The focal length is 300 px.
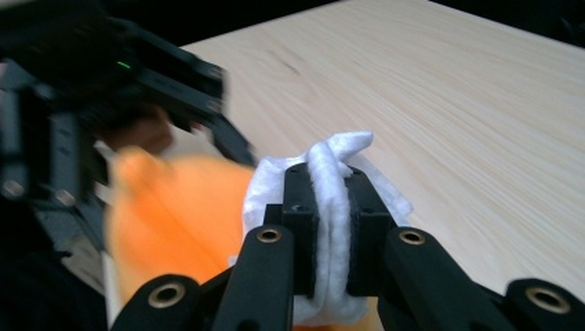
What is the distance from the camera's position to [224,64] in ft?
1.46

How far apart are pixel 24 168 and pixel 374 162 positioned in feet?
0.81

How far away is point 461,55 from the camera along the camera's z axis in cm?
41.0

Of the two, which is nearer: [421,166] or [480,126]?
[421,166]

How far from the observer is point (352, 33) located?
485 millimetres

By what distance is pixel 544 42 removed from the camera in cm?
41.8

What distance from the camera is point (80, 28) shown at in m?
0.14

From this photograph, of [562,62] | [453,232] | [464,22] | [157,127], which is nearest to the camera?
[157,127]

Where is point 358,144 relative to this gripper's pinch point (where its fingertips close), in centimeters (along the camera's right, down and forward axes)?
(2.0, -1.6, 1.7)

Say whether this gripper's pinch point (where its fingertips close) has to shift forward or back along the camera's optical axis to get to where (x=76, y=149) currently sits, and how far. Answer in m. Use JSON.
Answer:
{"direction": "forward", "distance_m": 0.032}

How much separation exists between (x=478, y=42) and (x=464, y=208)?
0.32m

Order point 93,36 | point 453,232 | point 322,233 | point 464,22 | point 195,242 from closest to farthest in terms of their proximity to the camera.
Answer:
point 322,233
point 195,242
point 93,36
point 453,232
point 464,22

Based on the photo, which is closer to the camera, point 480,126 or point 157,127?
point 157,127

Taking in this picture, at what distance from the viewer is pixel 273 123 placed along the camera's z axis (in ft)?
1.09

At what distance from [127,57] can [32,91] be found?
0.05 m

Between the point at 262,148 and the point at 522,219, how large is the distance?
228mm

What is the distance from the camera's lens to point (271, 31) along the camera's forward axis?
0.52 m

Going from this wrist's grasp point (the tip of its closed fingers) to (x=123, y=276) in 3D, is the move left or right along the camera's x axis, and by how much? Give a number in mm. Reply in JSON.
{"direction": "left", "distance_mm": 68}

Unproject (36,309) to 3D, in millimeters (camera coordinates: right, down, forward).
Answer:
(-236, 133, 275)

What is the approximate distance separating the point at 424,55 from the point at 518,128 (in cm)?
17.1

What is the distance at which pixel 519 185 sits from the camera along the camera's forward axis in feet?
0.82

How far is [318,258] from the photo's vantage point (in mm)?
80

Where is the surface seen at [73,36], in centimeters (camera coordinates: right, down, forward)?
(-10.3, -6.1, 14.0)

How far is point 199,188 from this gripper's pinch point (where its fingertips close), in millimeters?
54

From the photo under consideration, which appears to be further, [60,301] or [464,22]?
[464,22]

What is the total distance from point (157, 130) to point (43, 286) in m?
0.24

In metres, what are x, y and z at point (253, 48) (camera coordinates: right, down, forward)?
(-0.062, -0.185, 0.475)
